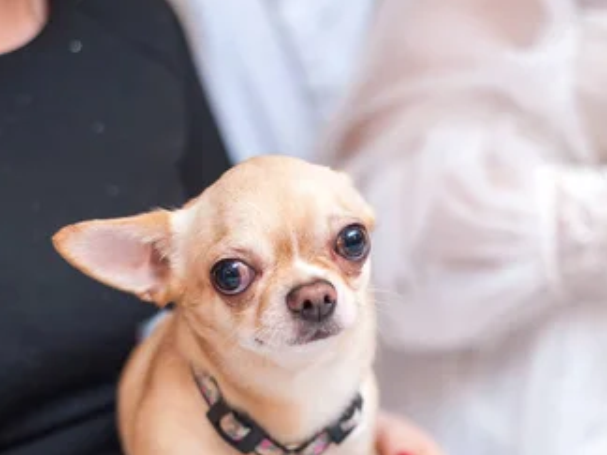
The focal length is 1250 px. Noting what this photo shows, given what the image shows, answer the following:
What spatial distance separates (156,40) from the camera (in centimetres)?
97

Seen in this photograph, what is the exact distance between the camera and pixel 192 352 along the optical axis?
672 mm

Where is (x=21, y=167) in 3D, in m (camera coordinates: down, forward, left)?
(-0.04, 0.83, 0.19)

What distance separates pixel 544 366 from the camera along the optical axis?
1056mm

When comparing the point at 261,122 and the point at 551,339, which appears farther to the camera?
the point at 261,122

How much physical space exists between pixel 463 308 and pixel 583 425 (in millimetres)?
137

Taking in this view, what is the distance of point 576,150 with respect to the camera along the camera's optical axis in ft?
3.48

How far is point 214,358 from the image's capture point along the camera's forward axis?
656 millimetres

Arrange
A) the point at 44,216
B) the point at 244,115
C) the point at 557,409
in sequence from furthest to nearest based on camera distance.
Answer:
1. the point at 244,115
2. the point at 557,409
3. the point at 44,216

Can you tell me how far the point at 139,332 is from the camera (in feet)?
3.08

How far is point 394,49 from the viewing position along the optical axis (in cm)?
108

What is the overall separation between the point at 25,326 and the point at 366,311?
0.87 ft

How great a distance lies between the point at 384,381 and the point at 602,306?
206 millimetres

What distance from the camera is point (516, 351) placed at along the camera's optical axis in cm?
108

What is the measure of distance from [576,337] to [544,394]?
6 cm

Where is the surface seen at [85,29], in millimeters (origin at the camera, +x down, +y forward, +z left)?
(-145, 920, 160)

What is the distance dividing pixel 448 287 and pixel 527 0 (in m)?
0.25

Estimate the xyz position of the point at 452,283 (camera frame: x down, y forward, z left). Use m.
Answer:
(0.05, 1.05, -0.12)

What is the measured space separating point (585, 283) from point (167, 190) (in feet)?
1.19

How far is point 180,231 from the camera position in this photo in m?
0.63

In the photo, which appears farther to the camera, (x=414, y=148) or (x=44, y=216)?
(x=414, y=148)

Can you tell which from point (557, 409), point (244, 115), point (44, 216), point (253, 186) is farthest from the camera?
point (244, 115)

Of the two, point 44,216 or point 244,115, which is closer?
point 44,216
